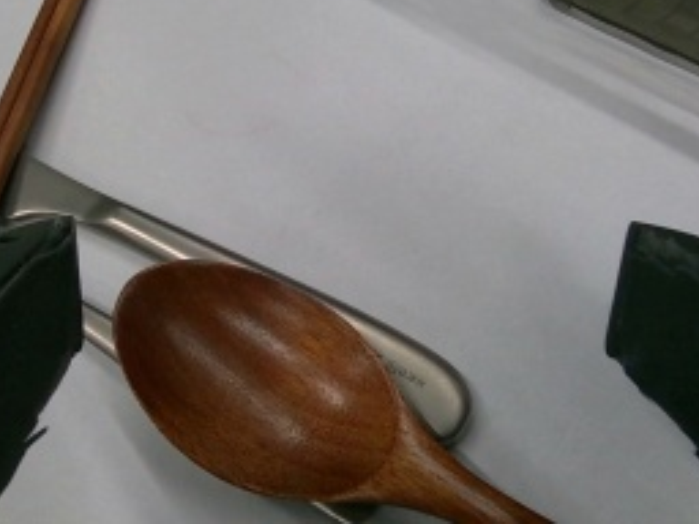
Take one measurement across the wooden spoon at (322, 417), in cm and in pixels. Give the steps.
Real size ~ 3.6 cm
Edges: (250, 490), (382, 358)
Size in the image = sqrt((382 - 250)**2 + (490 - 358)**2) = 187 px
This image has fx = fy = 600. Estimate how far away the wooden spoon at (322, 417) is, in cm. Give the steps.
Distance from the camera = focal length * real size / size in the image = 600 * 3.6 / 187 = 11.6 cm
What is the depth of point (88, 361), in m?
0.15
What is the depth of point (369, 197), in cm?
16.7
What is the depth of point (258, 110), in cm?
19.4
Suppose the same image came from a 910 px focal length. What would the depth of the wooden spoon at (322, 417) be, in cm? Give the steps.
Distance from the camera = focal length * real size / size in the image = 910 * 3.6 / 187 = 17.5 cm
